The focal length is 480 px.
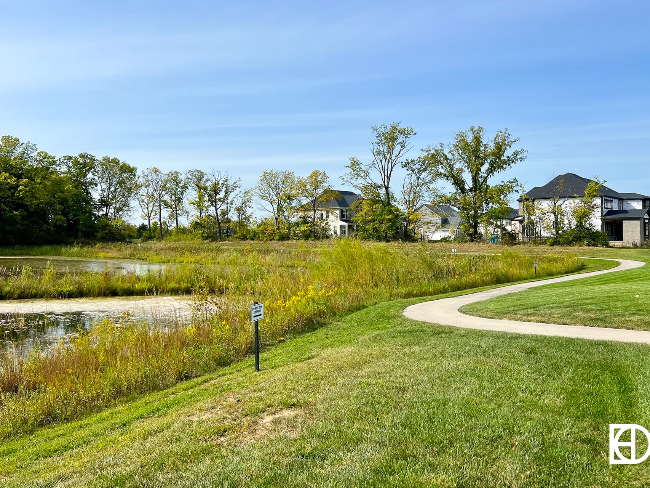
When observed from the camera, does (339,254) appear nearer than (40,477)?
No

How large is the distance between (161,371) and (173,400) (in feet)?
5.13

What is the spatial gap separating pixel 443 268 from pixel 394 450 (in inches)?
603

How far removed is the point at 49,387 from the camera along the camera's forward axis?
663cm

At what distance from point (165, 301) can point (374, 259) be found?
290 inches

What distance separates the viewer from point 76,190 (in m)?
54.4

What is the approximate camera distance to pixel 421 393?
204 inches

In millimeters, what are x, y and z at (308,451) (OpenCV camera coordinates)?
(-144, 1759, 4052)

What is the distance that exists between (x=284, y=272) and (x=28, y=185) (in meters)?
43.9

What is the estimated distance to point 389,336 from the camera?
8.37 metres

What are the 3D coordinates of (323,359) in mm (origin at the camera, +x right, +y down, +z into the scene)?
(-20, 1741, 7190)

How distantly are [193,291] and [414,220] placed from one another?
35971 mm

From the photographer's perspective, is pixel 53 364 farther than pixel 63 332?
No

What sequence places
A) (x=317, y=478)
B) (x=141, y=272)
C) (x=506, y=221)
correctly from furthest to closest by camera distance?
(x=506, y=221) > (x=141, y=272) > (x=317, y=478)

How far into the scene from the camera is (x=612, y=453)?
12.3 feet

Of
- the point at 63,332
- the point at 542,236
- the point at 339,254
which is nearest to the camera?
the point at 63,332

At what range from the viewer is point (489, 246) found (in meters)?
36.8

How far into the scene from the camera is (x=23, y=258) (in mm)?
33628

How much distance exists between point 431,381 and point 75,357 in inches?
234

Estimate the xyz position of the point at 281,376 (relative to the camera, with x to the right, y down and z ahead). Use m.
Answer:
(-0.58, 1.78, 6.39)

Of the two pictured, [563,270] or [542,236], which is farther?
[542,236]

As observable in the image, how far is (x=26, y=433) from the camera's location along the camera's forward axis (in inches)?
223

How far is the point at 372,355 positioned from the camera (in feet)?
23.3
